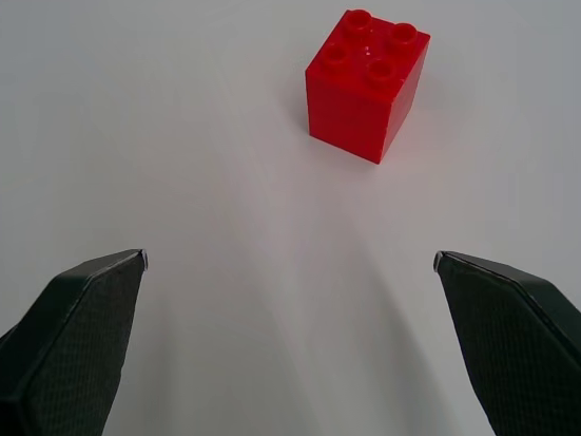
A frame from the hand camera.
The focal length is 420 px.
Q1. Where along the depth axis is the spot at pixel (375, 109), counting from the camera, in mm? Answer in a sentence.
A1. Seen from the camera, the spot at pixel (375, 109) lies at a depth of 136 millimeters.

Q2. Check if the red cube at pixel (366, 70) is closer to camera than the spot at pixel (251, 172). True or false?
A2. true

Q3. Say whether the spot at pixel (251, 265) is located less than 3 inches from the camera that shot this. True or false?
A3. false

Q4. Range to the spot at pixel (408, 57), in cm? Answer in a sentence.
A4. The depth of the spot at pixel (408, 57) is 13.7 centimeters.

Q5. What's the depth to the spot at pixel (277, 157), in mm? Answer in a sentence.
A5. The depth of the spot at pixel (277, 157) is 164 millimeters.

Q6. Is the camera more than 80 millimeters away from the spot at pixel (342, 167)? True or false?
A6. true

